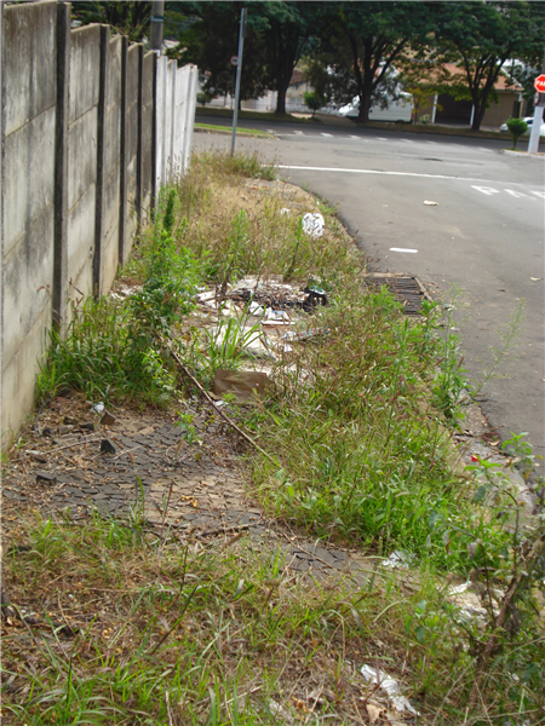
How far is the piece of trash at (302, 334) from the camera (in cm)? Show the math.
Edge pixels: (281, 337), (328, 331)
Real span ≈ 32.2 cm
Span in the image = √((328 − 281)² + (337 − 331)²) = 47 px
Focal length ≈ 750 px
Depth = focal length × real span ÷ span in the image = 750 × 32.2 ÷ 47 = 513.8 cm
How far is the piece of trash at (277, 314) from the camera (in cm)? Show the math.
Edge pixels: (264, 316), (288, 317)
Real span ≈ 19.5 cm
Span in the image = √((288 − 264)² + (317 − 316)²) = 24 px
Depth = focal length × real span ÷ span in the image = 750 × 19.5 ÷ 24 = 609.4 cm
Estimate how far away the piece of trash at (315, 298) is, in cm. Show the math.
Edge pixels: (303, 302), (327, 302)
Real span ≈ 19.4 cm
Span in the image = 327 − 303 = 24 px
Depth = focal length × real span ÷ span in the image = 750 × 19.4 ÷ 24 = 606.2 cm
